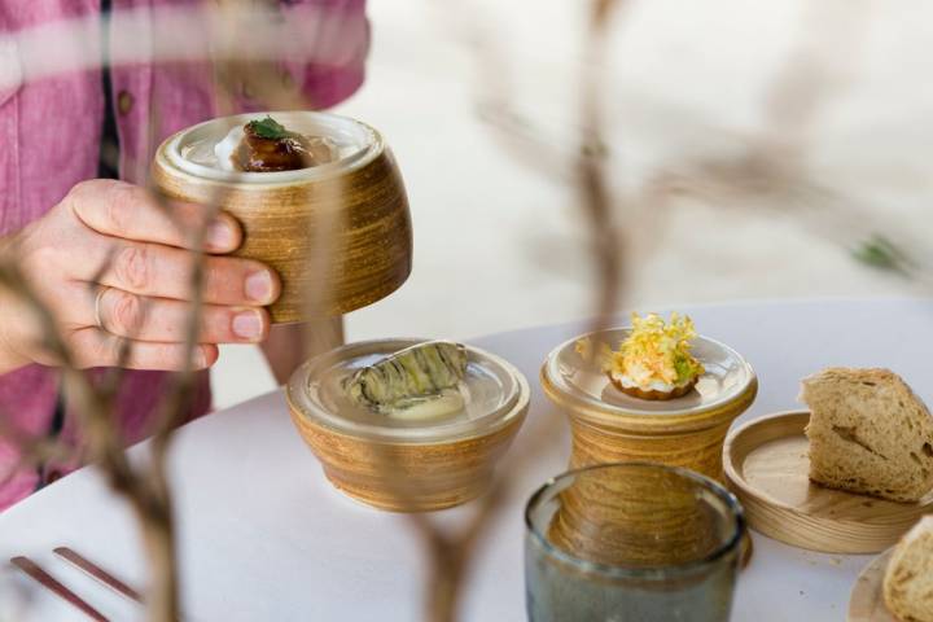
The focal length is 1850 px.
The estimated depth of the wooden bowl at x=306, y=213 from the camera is 85.2 centimetres.
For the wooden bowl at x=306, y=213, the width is 12.9 centimetres.
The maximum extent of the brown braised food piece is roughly 4.4 centimetres.
